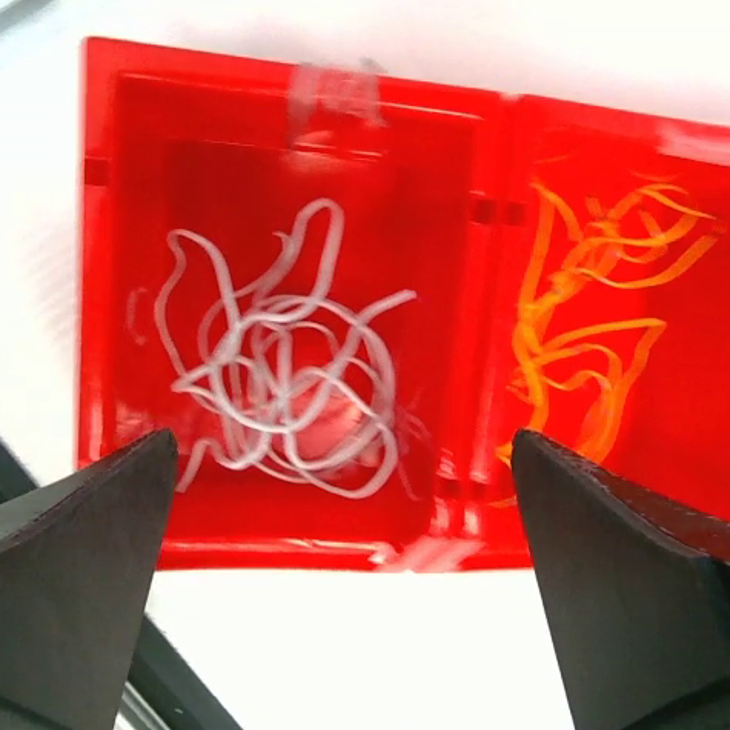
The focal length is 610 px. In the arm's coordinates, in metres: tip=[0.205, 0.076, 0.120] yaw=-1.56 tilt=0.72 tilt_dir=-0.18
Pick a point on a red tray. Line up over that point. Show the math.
Red tray: pixel (446, 186)
Spot straight below the gripper: (305, 369)
Gap right in the picture ~ 0.040 m
Gap up in the picture ~ 0.068 m
Picture right, in the arm's axes = (cos(yaw), sin(yaw)) = (cos(-1.56), sin(-1.56)) = (0.011, -1.000)
Picture up, in the arm's axes = (-sin(yaw), cos(yaw)) = (1.000, 0.011)
Move = gap right * picture right + gap up * picture up = 0.040 * (0.011, -1.000) + 0.068 * (1.000, 0.011) = (0.068, -0.039) m
Goal = tip + move = (0.205, 0.076) + (0.068, -0.039) = (0.273, 0.037) m
Length of the move = sqrt(0.068**2 + (-0.039)**2) = 0.078 m
Lined up before moving (within 0.02 m)? 0.078 >= 0.02, so no
